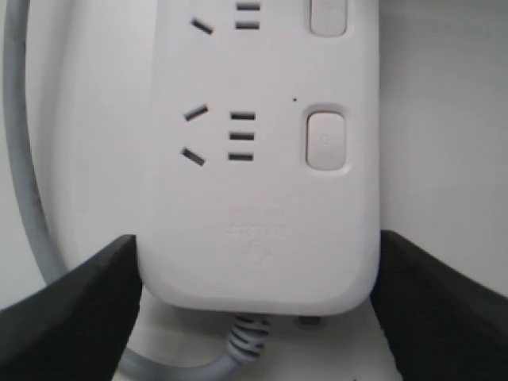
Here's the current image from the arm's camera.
Q: how much further forward from fingertips to the switch located at (325, 126)
Use centimeters.
A: 1.0 cm
Q: Using the camera on the wrist, should the hand be nudged up or down to point right at the power strip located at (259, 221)?
A: Up
Q: Gripper needs to go left or right to reach the switch located at (325, 126)?
A: Right
Q: Gripper-frame vertical error to the switch located at (325, 126), in centimeters?
A: Up by 4.5 cm
